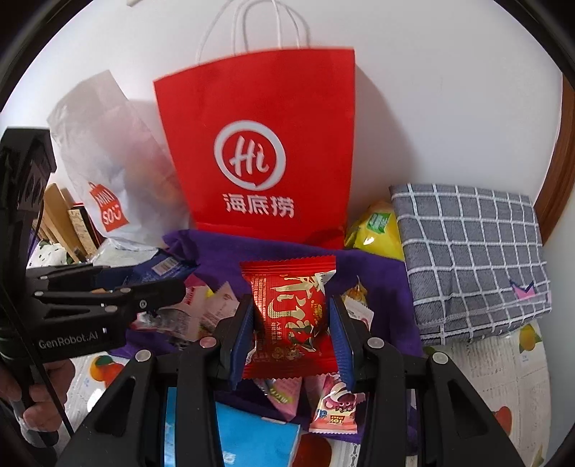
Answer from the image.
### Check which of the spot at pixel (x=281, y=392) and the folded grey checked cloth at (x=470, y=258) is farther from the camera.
folded grey checked cloth at (x=470, y=258)

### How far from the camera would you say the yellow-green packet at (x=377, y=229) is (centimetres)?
28.9

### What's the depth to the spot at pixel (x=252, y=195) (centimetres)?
26.4

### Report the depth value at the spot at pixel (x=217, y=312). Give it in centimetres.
19.9

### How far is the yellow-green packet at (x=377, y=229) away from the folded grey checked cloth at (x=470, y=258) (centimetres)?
15.0

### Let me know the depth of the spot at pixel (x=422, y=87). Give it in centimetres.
21.2

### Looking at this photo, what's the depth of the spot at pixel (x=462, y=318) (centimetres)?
19.4

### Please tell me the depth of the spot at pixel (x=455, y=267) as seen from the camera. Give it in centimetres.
23.4

